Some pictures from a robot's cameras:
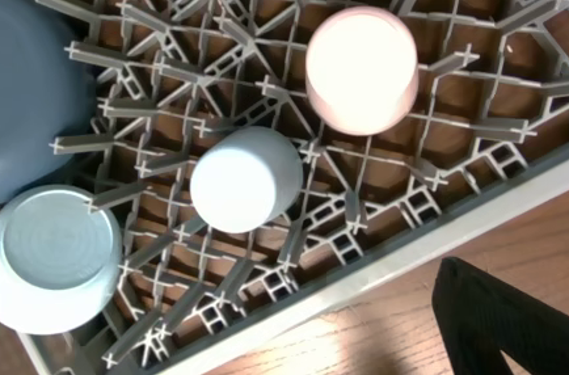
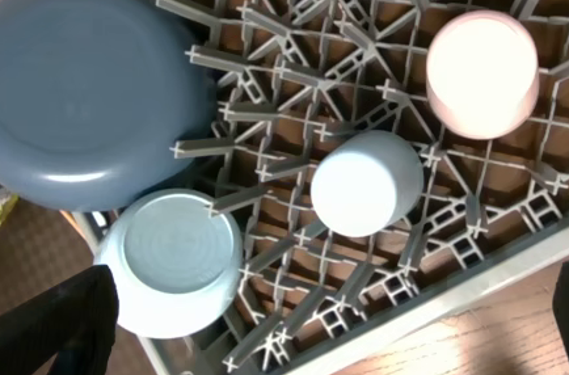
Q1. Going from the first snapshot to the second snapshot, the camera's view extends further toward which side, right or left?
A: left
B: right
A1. A: left

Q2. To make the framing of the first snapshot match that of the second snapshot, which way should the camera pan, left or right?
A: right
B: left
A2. B: left

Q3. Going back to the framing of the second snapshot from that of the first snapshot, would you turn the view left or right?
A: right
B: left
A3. B: left

